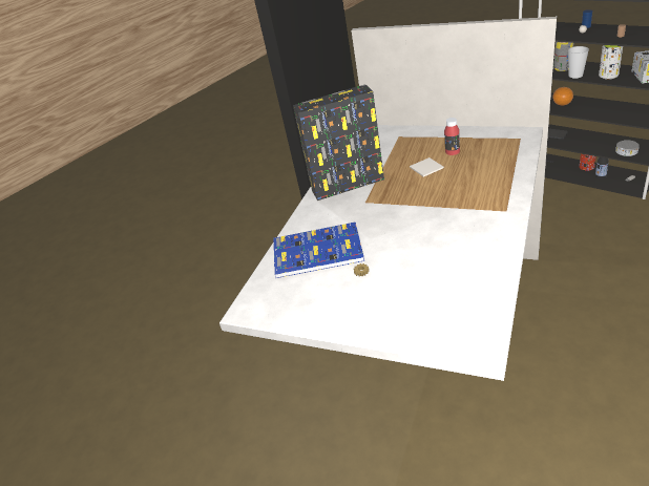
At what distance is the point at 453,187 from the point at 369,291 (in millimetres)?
448

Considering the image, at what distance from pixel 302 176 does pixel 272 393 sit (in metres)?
1.146

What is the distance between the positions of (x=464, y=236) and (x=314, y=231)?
38.1 centimetres

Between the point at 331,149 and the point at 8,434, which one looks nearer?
the point at 331,149

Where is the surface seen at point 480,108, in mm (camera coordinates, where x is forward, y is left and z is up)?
(1885, -528, 455)

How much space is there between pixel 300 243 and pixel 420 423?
0.721 meters

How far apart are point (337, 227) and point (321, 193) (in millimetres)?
165

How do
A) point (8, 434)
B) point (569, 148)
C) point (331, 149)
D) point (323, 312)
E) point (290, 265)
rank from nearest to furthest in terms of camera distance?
point (323, 312) < point (290, 265) < point (331, 149) < point (8, 434) < point (569, 148)

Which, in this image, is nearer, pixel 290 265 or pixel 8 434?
pixel 290 265

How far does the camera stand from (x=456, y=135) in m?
1.618

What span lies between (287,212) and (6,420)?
4.771ft

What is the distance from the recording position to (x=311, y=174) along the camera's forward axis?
60.70 inches

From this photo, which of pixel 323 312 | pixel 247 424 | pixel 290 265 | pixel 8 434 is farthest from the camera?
pixel 8 434

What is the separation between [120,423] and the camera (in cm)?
191.8

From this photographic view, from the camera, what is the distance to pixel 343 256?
135.2 cm

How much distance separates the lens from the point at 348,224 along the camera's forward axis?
1.454 meters

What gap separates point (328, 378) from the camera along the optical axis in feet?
6.282

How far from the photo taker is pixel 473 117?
191.3 centimetres

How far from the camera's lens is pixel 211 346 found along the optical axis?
212.9 centimetres

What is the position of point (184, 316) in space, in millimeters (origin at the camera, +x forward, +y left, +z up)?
(2292, 576, -302)

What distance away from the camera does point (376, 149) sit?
5.084ft

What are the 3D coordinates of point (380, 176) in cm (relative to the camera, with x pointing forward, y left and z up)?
(160.4, -16.2, 19.1)

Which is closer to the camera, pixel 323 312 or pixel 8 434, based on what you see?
pixel 323 312
